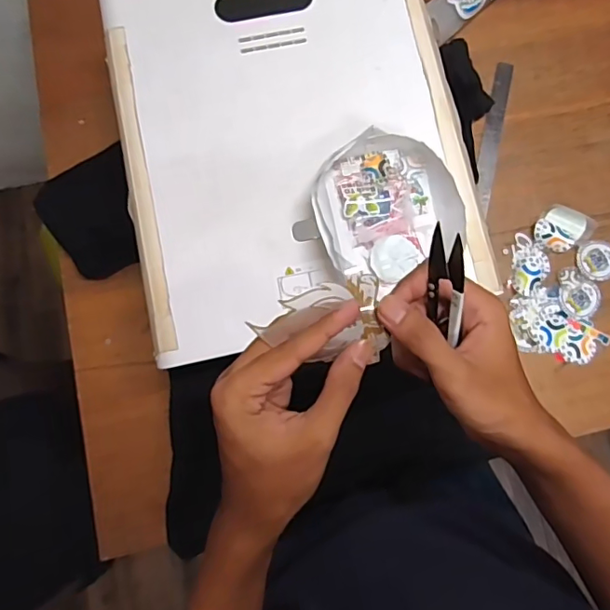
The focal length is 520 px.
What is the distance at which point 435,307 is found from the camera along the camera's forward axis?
335mm

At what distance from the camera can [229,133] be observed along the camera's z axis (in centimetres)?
61.9

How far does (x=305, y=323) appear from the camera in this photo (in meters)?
0.32

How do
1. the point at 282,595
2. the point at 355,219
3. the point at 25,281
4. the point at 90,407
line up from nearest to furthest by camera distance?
the point at 282,595, the point at 355,219, the point at 90,407, the point at 25,281

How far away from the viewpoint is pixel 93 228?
2.464ft

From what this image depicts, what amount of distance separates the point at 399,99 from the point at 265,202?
0.21 metres

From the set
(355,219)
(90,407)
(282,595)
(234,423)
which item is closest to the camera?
(234,423)

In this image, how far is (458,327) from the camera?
0.33m

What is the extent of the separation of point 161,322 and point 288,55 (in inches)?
14.03

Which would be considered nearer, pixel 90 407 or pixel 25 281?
pixel 90 407

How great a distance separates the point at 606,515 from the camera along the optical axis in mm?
336

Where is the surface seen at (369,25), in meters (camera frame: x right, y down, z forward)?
(0.080, -0.346, 0.618)

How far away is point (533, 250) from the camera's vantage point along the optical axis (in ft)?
2.45

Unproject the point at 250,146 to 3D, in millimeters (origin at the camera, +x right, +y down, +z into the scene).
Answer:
(-64, -191, 617)

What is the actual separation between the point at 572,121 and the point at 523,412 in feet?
2.17

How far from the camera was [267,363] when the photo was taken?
309 millimetres

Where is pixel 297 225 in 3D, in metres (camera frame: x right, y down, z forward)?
(-0.008, -0.093, 0.599)

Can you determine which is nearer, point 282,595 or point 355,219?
point 282,595

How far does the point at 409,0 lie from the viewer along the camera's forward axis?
62.8 cm

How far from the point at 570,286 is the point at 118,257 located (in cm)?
65.8

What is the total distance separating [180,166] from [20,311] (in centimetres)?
118.2

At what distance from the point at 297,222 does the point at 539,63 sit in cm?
52.0

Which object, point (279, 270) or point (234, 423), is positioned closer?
point (234, 423)
